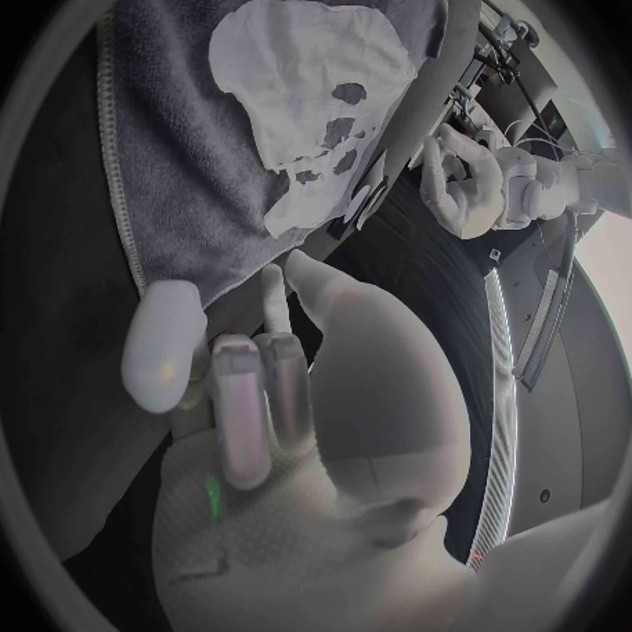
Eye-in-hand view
What's the distance from my viewpoint to the spot at pixel x=386, y=212 (inches)? Round it. Tell me briefly.
53 inches from the camera.

What's the distance from my viewpoint to the spot at pixel x=328, y=215 (inches)? Round it. Tell me briefly.
11 inches from the camera.

What's the distance from my viewpoint to the spot at pixel x=390, y=136 (inches)? Round it. Tell me briefly.
10 inches from the camera.

What's the distance from my viewpoint to the spot at pixel x=275, y=215 (inches)? Round it. Tell me briefly.
7 inches from the camera.

